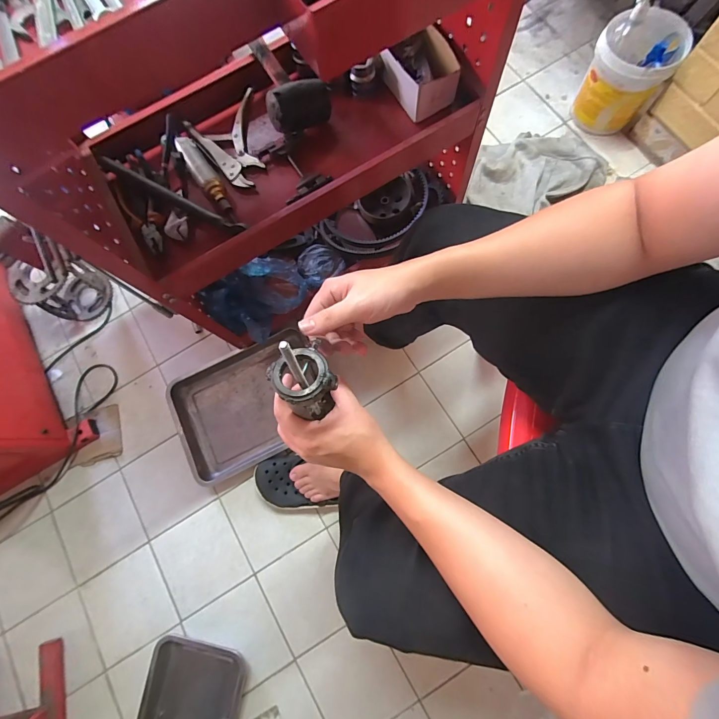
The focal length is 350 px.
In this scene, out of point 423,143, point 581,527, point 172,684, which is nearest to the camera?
point 581,527

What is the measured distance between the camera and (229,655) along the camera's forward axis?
2.504 feet

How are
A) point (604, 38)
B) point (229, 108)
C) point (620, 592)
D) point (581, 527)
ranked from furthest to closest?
point (604, 38)
point (229, 108)
point (581, 527)
point (620, 592)

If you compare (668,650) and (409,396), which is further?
(409,396)

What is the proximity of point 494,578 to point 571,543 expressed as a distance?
0.306ft

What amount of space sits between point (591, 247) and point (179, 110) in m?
0.737

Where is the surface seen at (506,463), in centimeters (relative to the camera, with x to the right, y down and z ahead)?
(17.1, 12.1, 40.2)

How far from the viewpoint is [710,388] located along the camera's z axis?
24.1 cm

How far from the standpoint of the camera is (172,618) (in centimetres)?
78.5

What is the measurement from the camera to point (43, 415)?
0.851m

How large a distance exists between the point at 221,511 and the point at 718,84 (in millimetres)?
1486

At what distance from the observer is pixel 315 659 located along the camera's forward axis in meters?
0.757

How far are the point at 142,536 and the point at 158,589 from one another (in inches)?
4.97

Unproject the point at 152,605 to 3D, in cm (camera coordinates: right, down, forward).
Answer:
(-47.7, 56.6, 79.7)

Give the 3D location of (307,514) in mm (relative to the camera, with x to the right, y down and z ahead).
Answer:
(-124, 369, 825)

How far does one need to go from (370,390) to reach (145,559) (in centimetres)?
67.0

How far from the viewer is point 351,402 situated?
0.358 metres

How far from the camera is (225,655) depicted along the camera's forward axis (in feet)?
2.500

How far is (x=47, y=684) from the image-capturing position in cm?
75.3

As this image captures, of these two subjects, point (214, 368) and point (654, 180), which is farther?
point (214, 368)

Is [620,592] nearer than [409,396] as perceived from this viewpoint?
Yes

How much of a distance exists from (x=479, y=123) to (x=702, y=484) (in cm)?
64.0

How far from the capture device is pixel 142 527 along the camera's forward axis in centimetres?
84.5
